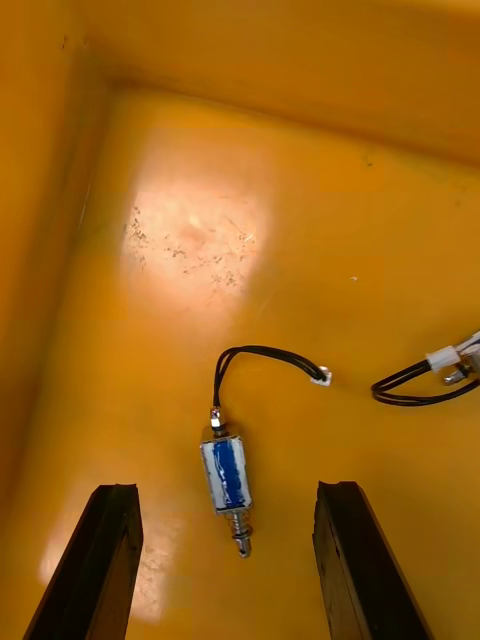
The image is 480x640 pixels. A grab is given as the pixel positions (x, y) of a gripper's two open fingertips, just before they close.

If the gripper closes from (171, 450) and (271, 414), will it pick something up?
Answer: Yes

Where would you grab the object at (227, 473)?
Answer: [[188, 492], [279, 464]]

